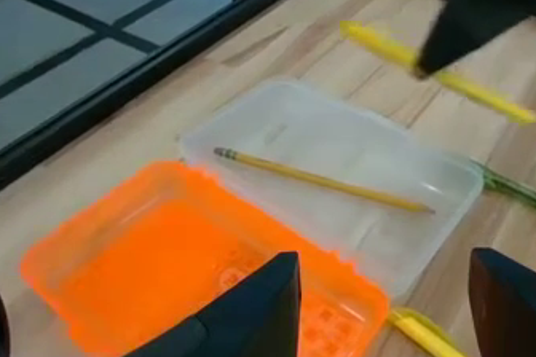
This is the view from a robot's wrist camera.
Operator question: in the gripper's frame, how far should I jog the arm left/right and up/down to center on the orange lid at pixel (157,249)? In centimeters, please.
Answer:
To center the orange lid at pixel (157,249) on the tool axis, the gripper moves 14.7 centimeters left and 11.7 centimeters down.
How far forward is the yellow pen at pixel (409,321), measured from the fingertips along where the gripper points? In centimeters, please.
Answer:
Still 19.3 centimeters.
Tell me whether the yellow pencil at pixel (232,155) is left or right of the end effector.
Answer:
My answer: left.
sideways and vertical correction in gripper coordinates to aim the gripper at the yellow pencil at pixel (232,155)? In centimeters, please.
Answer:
It's 10.7 centimeters left and 7.2 centimeters down in the gripper's frame.
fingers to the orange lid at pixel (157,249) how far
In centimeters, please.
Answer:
30.4 centimeters in a straight line.
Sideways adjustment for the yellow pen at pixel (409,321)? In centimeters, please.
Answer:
3.2 centimeters right or so.
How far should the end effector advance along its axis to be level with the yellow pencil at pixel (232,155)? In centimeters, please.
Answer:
That'd be 32.8 centimeters.
